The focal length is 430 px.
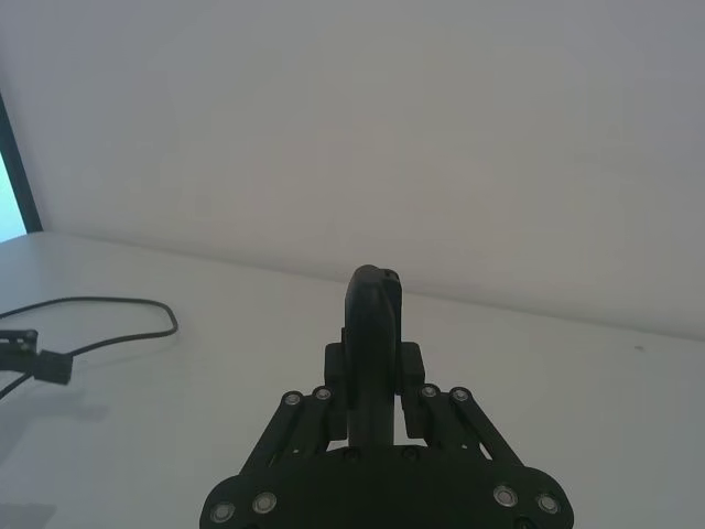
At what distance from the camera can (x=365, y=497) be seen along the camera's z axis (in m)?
0.098

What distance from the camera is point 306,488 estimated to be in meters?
0.101

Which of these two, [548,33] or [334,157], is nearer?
[548,33]

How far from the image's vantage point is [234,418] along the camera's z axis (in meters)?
0.331

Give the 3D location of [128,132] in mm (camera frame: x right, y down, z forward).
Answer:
(-308, -180, 585)

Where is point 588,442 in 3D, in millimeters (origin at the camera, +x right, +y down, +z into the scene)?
(175, 133, 321)

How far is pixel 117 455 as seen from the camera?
297 millimetres

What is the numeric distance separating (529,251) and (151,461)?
0.417 metres

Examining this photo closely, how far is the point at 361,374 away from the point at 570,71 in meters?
0.393

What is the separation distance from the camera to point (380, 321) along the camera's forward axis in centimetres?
15.0

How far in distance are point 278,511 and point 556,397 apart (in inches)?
13.20

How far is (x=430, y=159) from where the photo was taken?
1.574 feet

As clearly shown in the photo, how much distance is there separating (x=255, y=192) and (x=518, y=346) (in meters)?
0.367

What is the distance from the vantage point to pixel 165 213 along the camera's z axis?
0.623 m

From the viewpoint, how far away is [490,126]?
0.448 metres

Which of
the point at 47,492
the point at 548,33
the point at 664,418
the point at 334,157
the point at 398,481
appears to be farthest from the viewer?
the point at 334,157

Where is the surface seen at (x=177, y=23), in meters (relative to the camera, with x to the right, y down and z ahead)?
(-0.207, -0.283, 0.503)

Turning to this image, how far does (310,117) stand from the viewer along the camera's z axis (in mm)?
501

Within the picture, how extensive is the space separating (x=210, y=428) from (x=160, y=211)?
40.1 cm

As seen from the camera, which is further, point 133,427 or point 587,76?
point 587,76

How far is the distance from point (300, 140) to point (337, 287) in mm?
184

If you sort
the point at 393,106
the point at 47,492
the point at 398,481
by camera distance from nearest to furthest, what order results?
the point at 398,481
the point at 47,492
the point at 393,106

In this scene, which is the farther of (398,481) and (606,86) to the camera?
(606,86)
